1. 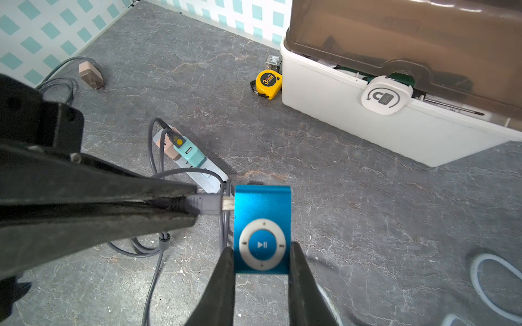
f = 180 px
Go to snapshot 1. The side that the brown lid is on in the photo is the right.
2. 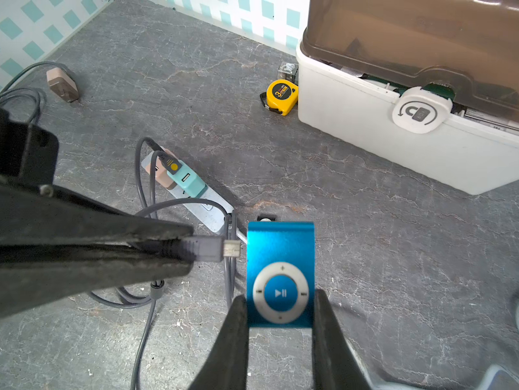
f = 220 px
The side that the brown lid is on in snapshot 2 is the right.
